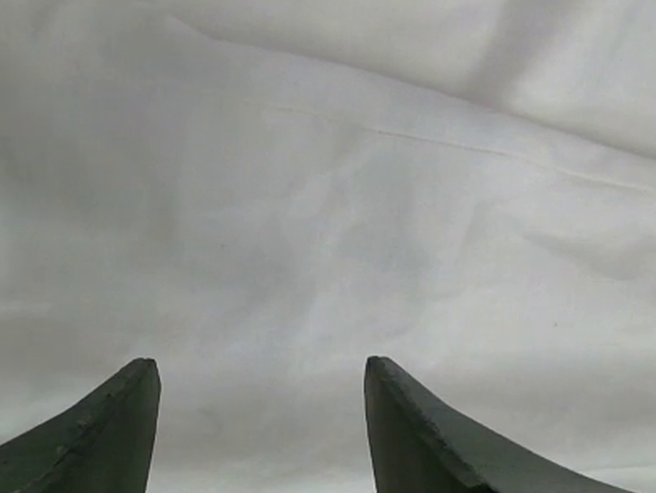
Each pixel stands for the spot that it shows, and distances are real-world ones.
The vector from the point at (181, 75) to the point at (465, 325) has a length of 11 cm.
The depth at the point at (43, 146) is 17 cm.
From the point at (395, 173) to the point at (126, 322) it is 9 cm.
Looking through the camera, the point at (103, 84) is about 17 cm away.
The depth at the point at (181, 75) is 17 cm.
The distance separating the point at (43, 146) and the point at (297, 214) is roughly 7 cm.
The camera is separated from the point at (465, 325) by 20 cm.
